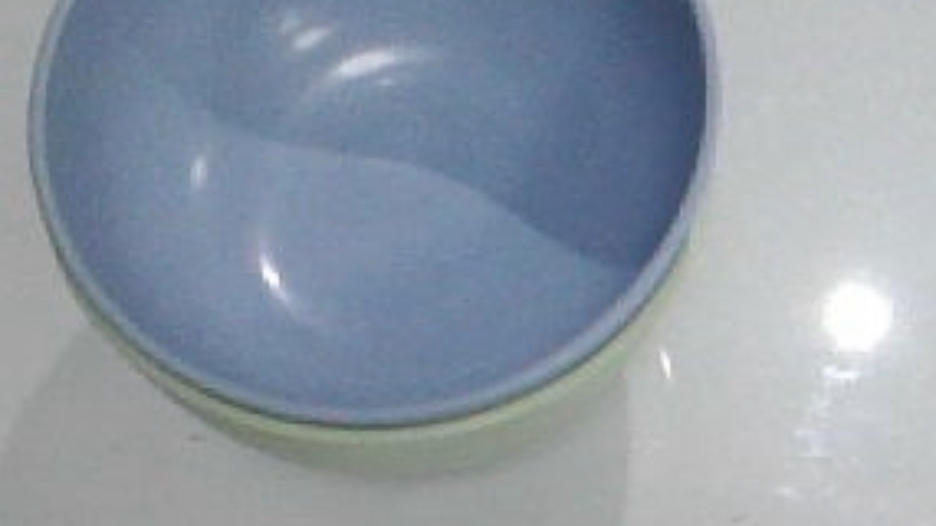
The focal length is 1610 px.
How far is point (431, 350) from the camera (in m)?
0.36
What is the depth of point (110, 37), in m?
0.33
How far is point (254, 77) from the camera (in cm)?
36.1
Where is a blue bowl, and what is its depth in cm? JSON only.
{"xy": [376, 93], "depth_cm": 37.4}
